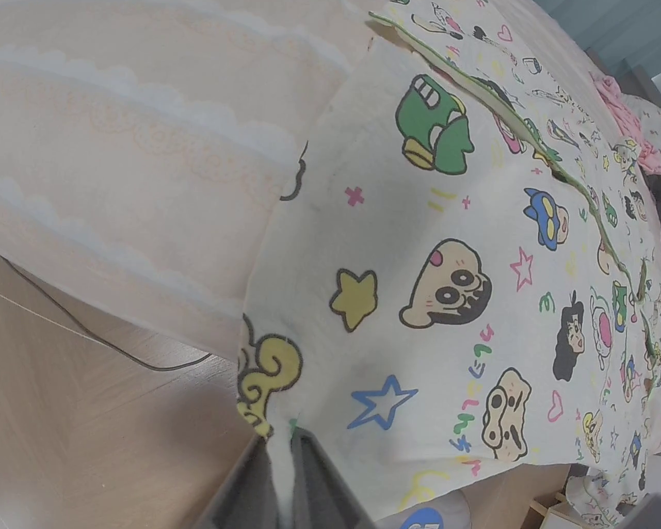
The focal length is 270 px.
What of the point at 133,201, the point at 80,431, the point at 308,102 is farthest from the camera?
the point at 80,431

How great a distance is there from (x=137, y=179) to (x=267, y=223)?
60 mm

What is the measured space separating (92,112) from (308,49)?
11.8 cm

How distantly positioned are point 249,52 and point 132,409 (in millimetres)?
577

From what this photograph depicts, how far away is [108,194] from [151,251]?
3.3cm

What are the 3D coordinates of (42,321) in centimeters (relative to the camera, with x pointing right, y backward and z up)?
(-58.4, -34.4, -10.5)

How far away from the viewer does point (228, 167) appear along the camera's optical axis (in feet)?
0.331

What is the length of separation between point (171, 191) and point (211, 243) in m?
0.028

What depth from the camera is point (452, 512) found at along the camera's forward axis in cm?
30.5

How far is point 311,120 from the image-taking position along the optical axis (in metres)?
0.116

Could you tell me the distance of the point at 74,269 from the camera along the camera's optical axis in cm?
10.6

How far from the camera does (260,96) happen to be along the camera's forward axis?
0.112 metres

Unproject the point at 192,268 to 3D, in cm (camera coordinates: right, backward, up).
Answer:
(-5.9, -10.5, -0.1)

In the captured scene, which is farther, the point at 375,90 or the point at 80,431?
the point at 80,431

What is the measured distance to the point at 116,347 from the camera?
394 mm

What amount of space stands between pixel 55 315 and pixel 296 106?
62.1cm

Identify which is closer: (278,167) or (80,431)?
(278,167)

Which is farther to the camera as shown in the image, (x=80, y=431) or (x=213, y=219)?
(x=80, y=431)

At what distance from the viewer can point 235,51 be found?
115 millimetres

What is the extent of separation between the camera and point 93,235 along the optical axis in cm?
9.5

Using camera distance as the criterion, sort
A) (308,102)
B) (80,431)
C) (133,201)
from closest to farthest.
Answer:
(133,201), (308,102), (80,431)

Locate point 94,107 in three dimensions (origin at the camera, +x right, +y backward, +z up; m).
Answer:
(-0.107, -0.087, 0.079)

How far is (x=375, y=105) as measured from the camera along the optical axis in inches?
4.74
